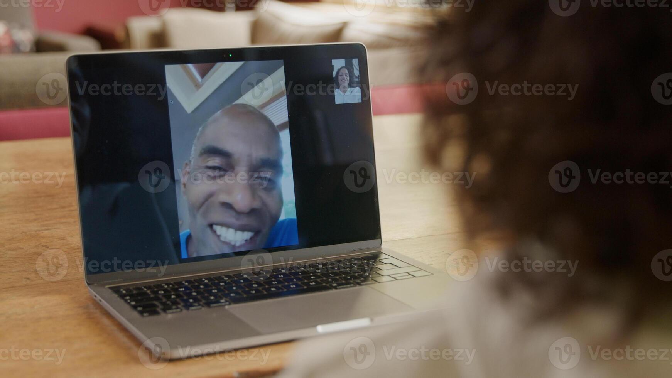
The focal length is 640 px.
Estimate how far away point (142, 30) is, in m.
5.355
